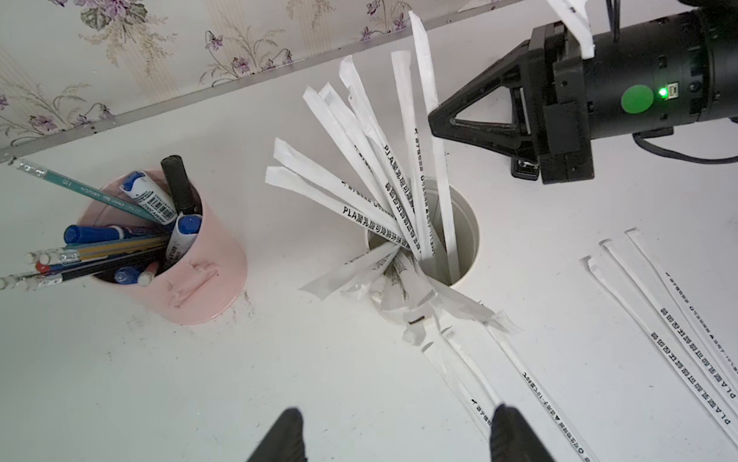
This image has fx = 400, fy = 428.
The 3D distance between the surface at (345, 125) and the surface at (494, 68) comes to 101 millimetres.
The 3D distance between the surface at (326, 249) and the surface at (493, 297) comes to 180 millimetres.
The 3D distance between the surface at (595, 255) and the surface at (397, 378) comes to 246 millimetres.
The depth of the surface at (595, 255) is 418 millimetres.
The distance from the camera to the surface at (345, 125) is 266 millimetres.
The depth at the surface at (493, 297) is 406 millimetres.
